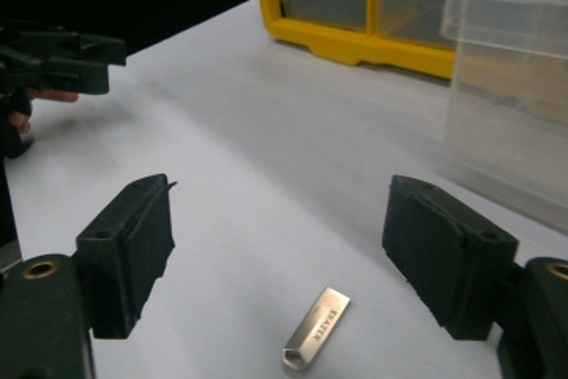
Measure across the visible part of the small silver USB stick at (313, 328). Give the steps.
Actual size ≈ 1.3 cm
Edge pixels: (301, 321), (328, 338)
Size in pixels = sqrt((328 - 301)^2 + (338 - 321)^2) = 32 px
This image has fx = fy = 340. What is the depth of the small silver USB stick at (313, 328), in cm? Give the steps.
Depth = focal length * actual size / size in pixels = 340 * 1.3 / 32 = 13.8 cm
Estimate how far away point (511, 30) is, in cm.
10.6
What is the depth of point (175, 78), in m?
0.370
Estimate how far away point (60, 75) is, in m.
0.246
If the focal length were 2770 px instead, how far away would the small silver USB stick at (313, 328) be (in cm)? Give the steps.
Depth = focal length * actual size / size in pixels = 2770 * 1.3 / 32 = 112.5 cm
